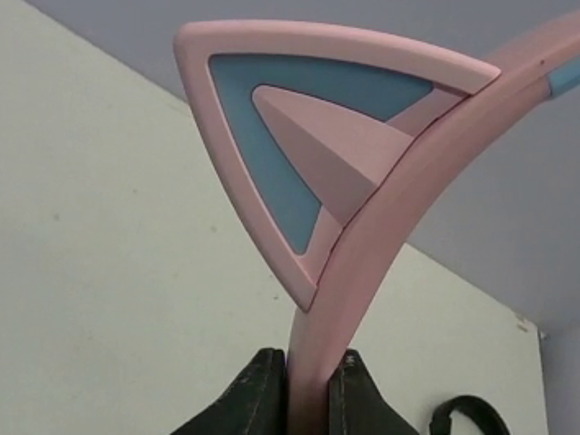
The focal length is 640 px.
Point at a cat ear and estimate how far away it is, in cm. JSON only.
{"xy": [295, 120], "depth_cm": 10.8}
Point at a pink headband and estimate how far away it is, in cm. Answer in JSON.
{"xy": [459, 104], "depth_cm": 10.7}
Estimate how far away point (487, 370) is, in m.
0.950
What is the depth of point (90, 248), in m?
0.625
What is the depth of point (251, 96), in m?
0.108
